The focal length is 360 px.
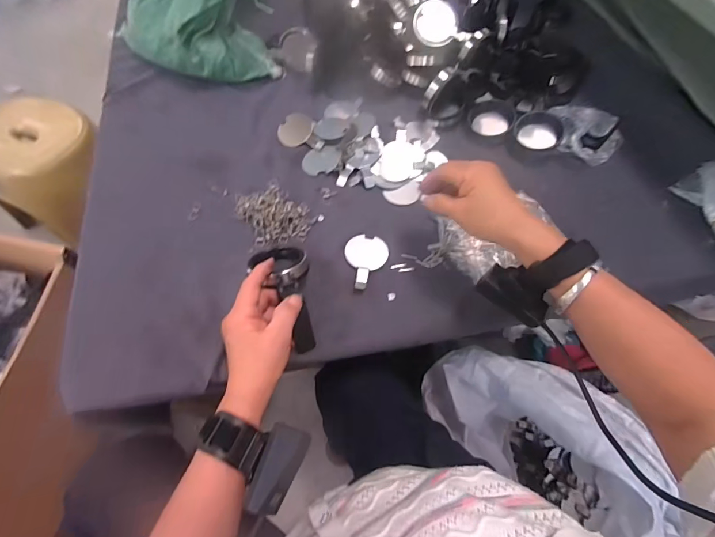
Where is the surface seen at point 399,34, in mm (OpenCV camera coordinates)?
(70, -384, 599)

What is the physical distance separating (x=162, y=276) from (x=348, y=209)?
0.251m

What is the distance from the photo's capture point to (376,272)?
0.458 m

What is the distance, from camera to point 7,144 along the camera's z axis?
0.846 m

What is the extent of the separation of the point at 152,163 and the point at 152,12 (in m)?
0.269

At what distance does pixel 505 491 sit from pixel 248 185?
1.500 feet

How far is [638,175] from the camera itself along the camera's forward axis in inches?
21.43

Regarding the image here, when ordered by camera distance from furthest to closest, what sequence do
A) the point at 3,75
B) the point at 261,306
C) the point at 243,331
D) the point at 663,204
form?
the point at 3,75 → the point at 663,204 → the point at 261,306 → the point at 243,331

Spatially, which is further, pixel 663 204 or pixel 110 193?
pixel 663 204

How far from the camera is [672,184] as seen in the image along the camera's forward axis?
0.533m

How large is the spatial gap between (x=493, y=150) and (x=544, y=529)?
496 millimetres

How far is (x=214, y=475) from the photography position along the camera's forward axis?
0.993 feet

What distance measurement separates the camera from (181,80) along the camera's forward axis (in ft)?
2.053

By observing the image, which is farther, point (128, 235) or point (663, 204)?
point (663, 204)

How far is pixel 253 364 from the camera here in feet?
1.114

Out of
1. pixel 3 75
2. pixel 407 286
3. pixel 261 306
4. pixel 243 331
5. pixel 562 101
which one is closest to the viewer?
pixel 243 331

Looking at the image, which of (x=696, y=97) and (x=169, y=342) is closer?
(x=169, y=342)

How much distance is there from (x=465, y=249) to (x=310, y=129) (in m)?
0.298

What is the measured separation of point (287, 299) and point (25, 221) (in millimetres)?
1030

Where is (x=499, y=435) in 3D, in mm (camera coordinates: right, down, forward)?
(258, 302, 659)

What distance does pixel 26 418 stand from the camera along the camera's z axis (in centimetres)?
53.7

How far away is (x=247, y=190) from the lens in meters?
0.512

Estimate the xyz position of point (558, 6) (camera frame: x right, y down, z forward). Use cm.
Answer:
(41.7, -54.3, 75.5)
